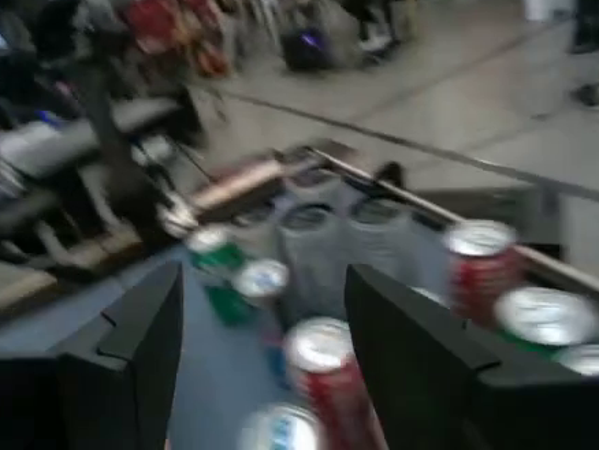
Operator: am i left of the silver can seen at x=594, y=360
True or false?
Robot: True
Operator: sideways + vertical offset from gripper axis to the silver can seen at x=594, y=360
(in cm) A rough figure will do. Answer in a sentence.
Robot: The alignment correction needed for the silver can seen at x=594, y=360 in the tool frame is 19cm right and 12cm down.
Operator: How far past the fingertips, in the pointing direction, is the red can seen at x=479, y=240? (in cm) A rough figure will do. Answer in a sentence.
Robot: The approach-axis offset between the TCP and the red can seen at x=479, y=240 is 26cm.
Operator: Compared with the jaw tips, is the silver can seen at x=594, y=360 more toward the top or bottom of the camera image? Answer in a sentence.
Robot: The silver can seen at x=594, y=360 is nearer the bottom of the camera image than the jaw tips.
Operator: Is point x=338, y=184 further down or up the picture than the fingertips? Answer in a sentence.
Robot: Point x=338, y=184 is further up in the picture.
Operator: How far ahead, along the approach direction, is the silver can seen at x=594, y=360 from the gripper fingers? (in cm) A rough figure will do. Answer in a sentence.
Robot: Depth-wise, along the approach, the silver can seen at x=594, y=360 lies in front of the fingers by 11cm.
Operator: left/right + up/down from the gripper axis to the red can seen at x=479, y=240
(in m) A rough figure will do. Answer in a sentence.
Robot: In the gripper's frame, pointing the fingers straight at the red can seen at x=479, y=240 calls for a shift of 0.20m right and 0.11m down.
